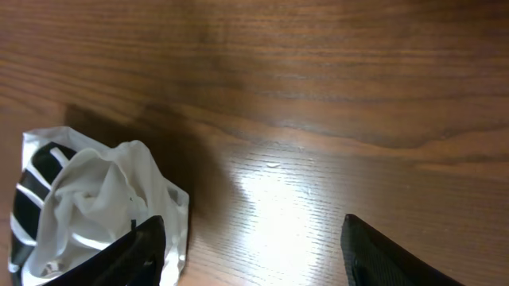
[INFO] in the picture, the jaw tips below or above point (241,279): above
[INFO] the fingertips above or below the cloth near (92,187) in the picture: below
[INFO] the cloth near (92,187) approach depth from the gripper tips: 12.7 cm
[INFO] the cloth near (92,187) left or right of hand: left
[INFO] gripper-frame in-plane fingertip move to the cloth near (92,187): 14.9 cm to the left, then 6.6 cm down
